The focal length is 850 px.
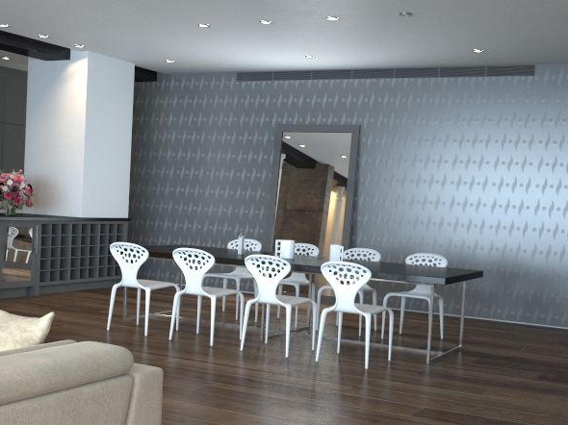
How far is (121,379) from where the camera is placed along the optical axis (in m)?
3.20

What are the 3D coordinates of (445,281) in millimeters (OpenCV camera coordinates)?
(1302, 557, 6883)

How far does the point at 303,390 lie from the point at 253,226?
5925mm

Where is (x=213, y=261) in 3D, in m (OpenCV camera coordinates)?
(-0.61, 0.42, 7.30)

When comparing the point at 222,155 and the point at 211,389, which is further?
the point at 222,155

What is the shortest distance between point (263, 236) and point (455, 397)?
19.5 feet

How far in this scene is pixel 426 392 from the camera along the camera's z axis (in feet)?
19.4

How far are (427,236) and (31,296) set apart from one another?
15.7 ft

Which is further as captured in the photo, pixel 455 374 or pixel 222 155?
pixel 222 155

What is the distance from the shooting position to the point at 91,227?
435 inches

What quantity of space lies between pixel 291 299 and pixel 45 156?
4.99 metres

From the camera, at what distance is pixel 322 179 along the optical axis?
11.0 metres

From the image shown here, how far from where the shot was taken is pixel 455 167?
1030cm

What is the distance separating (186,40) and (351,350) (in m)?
4.11

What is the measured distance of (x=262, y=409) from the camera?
5.20 meters

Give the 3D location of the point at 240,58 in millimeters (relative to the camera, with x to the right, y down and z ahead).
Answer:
(-536, -1889, 10538)

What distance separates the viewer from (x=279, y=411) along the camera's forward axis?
5.18 metres

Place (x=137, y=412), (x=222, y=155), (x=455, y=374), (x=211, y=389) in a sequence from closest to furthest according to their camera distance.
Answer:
(x=137, y=412), (x=211, y=389), (x=455, y=374), (x=222, y=155)

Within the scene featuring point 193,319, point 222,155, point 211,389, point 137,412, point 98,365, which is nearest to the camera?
point 98,365

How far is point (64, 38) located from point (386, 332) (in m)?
4.93

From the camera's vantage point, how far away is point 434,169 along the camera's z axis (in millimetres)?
10421

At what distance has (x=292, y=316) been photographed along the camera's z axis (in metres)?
9.44

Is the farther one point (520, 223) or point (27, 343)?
point (520, 223)
